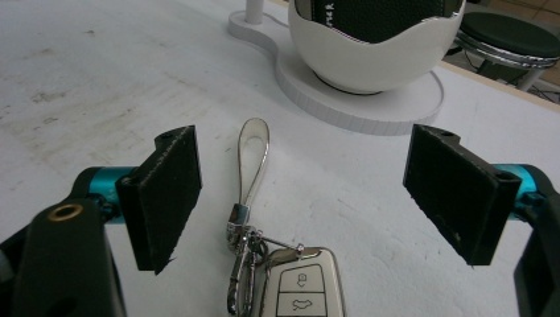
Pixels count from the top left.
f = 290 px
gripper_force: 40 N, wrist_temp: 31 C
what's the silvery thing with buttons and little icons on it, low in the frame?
a car key fob
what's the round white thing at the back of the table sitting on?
a white curved base
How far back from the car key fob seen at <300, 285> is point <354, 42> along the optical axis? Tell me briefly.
About 0.068 meters.
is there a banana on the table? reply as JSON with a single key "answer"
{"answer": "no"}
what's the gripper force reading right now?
40 N
